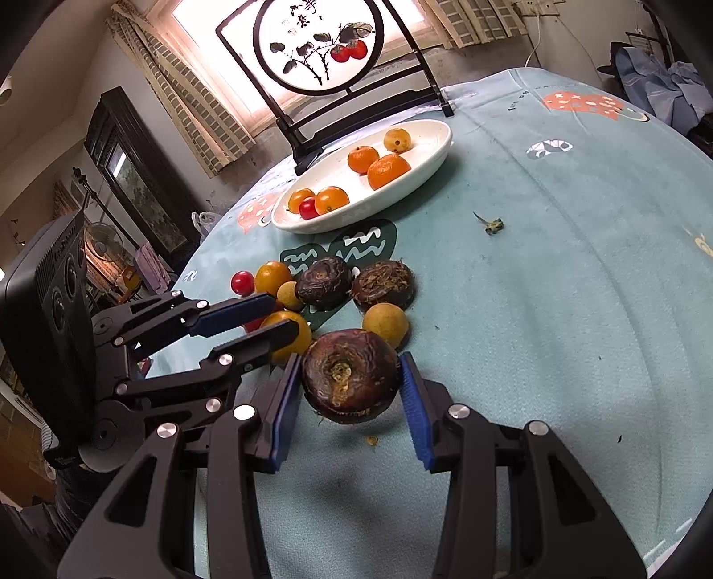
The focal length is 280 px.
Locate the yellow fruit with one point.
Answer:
(302, 341)

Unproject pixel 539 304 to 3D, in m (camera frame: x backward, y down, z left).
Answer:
(-0.122, 0.007, -0.100)

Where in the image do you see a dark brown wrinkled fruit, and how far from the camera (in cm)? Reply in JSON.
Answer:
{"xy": [349, 374], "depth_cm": 10.3}

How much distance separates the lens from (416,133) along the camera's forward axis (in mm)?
344

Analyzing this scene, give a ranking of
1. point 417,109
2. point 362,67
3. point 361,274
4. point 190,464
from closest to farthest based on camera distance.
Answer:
point 190,464, point 361,274, point 362,67, point 417,109

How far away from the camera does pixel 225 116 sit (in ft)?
3.343

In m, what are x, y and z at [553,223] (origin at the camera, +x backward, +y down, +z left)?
(-0.147, -0.046, -0.137)

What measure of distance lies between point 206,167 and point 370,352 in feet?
4.914

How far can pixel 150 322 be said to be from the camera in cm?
13.6

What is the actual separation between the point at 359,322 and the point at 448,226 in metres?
0.103

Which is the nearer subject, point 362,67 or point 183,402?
point 183,402

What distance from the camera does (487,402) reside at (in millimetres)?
107

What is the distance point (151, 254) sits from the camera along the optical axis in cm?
159.8

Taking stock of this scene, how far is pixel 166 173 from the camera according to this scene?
1.287m

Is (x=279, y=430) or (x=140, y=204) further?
(x=140, y=204)

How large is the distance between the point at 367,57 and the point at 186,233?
1.554 metres

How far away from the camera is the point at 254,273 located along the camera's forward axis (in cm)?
33.1

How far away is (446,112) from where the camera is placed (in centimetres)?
40.8

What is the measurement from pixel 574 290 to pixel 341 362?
0.419ft
